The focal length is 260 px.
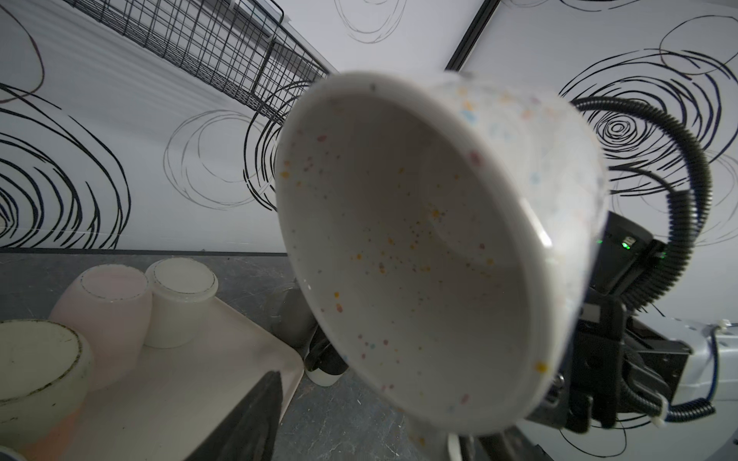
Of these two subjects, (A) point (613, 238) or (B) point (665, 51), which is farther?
(B) point (665, 51)

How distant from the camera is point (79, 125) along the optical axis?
0.349 m

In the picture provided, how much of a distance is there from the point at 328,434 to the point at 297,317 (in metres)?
0.164

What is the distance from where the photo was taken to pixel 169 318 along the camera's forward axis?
31.4 cm

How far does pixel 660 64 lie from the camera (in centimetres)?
56.8

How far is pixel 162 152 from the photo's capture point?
42.9 centimetres

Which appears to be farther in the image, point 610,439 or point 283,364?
point 610,439

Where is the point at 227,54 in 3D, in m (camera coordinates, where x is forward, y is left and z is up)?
(0.397, 0.216, 0.251)

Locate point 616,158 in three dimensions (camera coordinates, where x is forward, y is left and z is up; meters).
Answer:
(0.591, -0.561, 0.152)

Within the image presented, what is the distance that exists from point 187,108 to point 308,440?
50.3 centimetres

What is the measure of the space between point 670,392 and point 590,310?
0.437 ft

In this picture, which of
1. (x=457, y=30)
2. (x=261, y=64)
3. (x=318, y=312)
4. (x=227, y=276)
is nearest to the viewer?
(x=318, y=312)

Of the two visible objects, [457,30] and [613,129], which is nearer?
[613,129]

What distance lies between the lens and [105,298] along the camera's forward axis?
238 millimetres

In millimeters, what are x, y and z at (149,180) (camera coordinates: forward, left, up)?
(433, 371, 78)

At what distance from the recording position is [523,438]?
2.54 inches

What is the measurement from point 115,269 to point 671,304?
92.5 centimetres

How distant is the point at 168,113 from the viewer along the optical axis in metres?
0.408

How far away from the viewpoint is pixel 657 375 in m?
0.193

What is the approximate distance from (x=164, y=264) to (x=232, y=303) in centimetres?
15.2

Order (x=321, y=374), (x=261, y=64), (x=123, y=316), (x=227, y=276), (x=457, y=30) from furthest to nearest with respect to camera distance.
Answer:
(x=457, y=30) > (x=227, y=276) > (x=261, y=64) > (x=321, y=374) > (x=123, y=316)

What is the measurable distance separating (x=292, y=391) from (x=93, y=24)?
51.1cm

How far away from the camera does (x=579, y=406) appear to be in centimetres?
13.4
